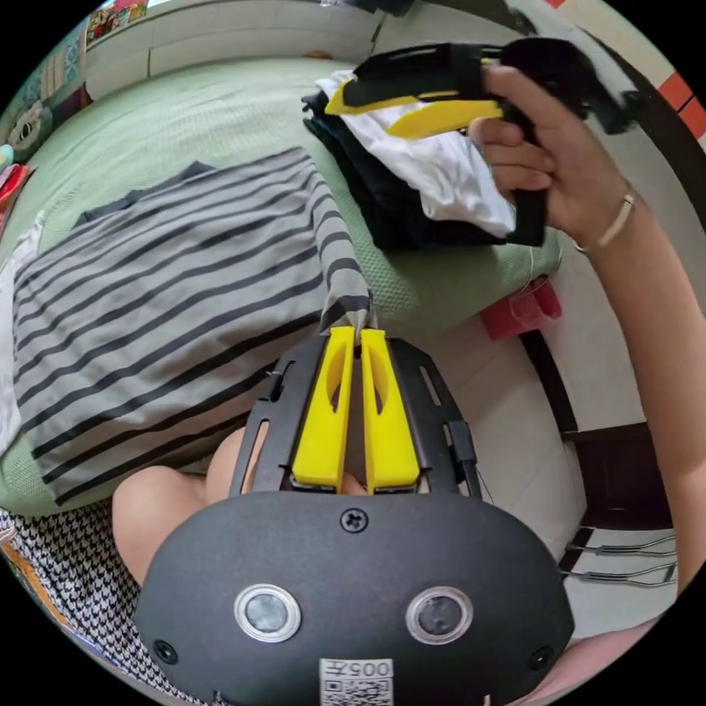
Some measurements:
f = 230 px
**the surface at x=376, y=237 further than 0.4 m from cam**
no

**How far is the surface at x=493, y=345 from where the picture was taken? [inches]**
43.3 in.

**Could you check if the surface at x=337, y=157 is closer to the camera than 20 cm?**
no

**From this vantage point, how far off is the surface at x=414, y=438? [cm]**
Roughly 7.5 cm.

